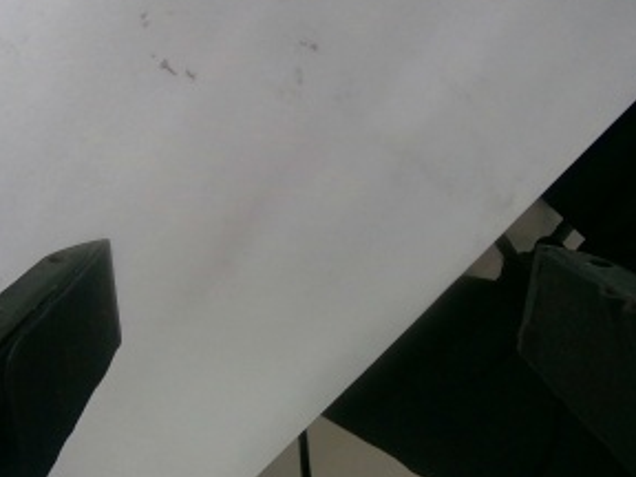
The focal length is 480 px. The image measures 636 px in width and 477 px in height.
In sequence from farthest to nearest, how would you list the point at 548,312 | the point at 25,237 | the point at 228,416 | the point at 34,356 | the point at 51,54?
the point at 228,416 → the point at 25,237 → the point at 51,54 → the point at 548,312 → the point at 34,356

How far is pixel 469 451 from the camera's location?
0.37 m

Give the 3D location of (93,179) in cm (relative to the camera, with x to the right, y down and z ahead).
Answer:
(-10.0, -2.6, 20.5)

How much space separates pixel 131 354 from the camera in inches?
9.11

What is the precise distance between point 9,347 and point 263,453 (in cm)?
22.1

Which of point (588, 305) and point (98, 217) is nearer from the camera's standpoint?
point (588, 305)

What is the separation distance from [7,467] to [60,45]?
181 millimetres

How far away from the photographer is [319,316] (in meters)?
0.23

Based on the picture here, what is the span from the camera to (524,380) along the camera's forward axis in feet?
1.16

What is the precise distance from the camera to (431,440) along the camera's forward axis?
0.37 metres

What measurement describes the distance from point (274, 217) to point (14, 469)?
164 millimetres

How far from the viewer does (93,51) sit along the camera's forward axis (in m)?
0.19

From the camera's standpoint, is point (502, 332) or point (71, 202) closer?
point (71, 202)

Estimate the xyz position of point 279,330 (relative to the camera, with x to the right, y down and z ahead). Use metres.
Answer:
(-0.019, 0.045, 0.235)

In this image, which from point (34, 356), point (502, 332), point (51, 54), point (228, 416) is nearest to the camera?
point (34, 356)

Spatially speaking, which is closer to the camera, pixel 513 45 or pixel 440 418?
pixel 513 45

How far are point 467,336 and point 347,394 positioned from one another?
0.10 meters

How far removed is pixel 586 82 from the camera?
215mm

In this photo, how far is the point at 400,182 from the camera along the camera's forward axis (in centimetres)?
21.9

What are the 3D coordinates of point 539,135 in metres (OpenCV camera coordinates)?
(0.097, -0.045, 0.220)

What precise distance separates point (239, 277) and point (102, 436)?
11.7 cm

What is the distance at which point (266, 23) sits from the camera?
0.20 m

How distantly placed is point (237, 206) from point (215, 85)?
0.176 feet
